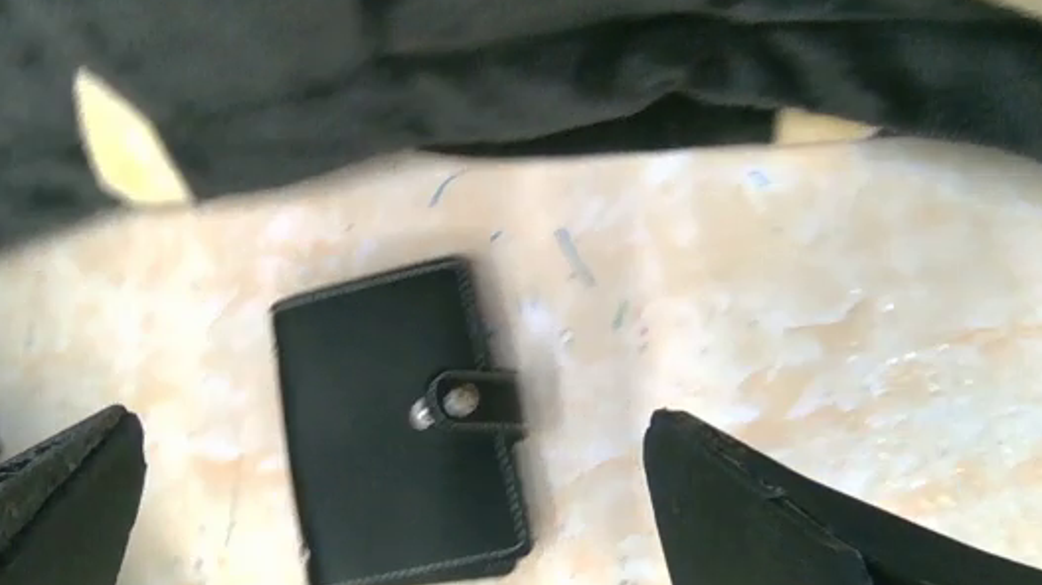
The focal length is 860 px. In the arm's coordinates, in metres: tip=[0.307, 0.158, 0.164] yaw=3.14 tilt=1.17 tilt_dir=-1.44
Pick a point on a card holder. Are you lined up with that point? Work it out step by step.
Card holder: at (404, 416)
Where the gripper would land if lowered straight down: (535, 487)
Gap right in the image ≈ -0.041 m
Gap up in the image ≈ 0.024 m
Image right, in the arm's axes = (cos(yaw), sin(yaw)) = (cos(3.14), sin(3.14)) = (-1.000, 0.002)
Image up, in the arm's axes = (-sin(yaw), cos(yaw)) = (-0.002, -1.000)
Move = gap right × image right + gap up × image up = -0.041 × (-1.000, 0.002) + 0.024 × (-0.002, -1.000) = (0.041, -0.024) m
Goal = tip + move = (0.307, 0.158) + (0.041, -0.024) = (0.348, 0.134) m
Distance to move = √(0.041² + (-0.024)²) = 0.048 m
Lined up (within 0.02 m)? 0.048 ≥ 0.02, so no
